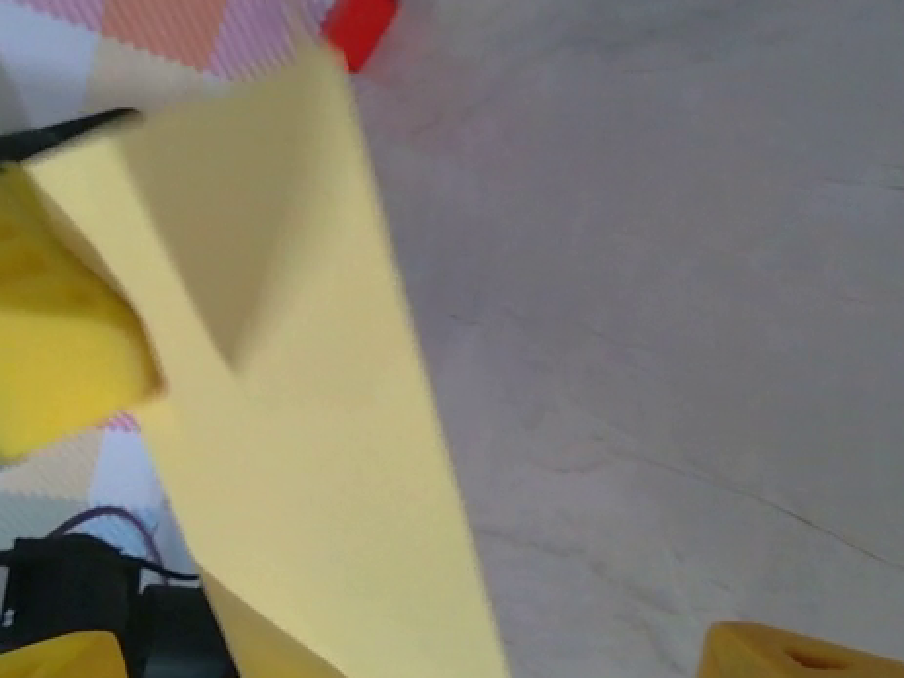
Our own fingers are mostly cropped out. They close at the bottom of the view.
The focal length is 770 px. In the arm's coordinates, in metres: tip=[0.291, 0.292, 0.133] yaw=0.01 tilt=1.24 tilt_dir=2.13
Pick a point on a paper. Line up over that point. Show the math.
Paper: at (303, 290)
Where the gripper would land: (422, 671)
Offset right in the picture: about 0.017 m (measured parallel to the ground, though from here the point appears left of the landing spot)
Offset up in the picture: about 0.037 m
Picture right, in the arm's axes = (cos(yaw), sin(yaw)) = (cos(0.01), sin(0.01)) = (1.000, 0.010)
Picture up, in the arm's axes = (-sin(yaw), cos(yaw)) = (-0.010, 1.000)
Move = offset right * picture right + offset up * picture up = 0.017 * (1.000, 0.010) + 0.037 * (-0.010, 1.000) = (0.017, 0.037) m
Goal = tip + move = (0.291, 0.292) + (0.017, 0.037) = (0.308, 0.329) m
Distance to move = sqrt(0.017^2 + 0.037^2) = 0.041 m
Lined up already (within 0.02 m)? 0.041 >= 0.02, so no
